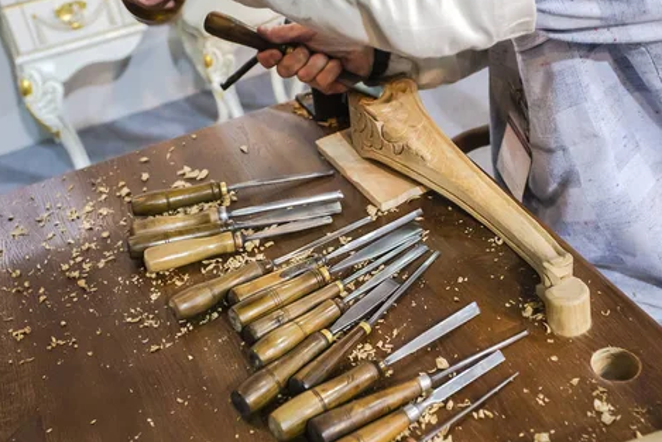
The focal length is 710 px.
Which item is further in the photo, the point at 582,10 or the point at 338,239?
the point at 338,239

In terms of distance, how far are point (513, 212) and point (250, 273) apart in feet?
1.10

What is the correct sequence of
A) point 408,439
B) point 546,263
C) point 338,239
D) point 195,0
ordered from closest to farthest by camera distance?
point 408,439
point 546,263
point 338,239
point 195,0

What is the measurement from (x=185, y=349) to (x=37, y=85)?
1.73 meters

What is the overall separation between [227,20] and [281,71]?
115 mm

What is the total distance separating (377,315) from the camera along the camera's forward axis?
32.2 inches

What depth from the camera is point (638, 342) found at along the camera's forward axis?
74 cm

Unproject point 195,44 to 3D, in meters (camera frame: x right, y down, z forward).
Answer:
(-0.48, -0.63, 2.55)

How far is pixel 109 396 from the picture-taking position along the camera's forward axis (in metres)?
0.78

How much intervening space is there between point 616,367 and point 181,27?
7.06 ft

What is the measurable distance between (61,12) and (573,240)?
5.95 ft

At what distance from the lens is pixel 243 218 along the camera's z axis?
101 centimetres

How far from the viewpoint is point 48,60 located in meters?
2.26

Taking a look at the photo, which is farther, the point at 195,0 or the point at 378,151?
the point at 195,0

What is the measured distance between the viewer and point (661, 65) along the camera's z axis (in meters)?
0.84

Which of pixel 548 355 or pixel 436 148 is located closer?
pixel 548 355

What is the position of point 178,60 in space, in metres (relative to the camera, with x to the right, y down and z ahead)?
(-0.61, -0.65, 2.88)

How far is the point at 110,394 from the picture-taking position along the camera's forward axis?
784mm

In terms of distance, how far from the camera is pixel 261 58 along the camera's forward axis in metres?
1.13

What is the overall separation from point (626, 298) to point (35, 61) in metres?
2.01

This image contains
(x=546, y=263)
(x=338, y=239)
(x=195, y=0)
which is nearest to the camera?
(x=546, y=263)

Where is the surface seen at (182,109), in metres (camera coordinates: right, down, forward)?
(-0.61, -0.46, 2.93)

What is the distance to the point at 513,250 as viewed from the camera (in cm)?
88
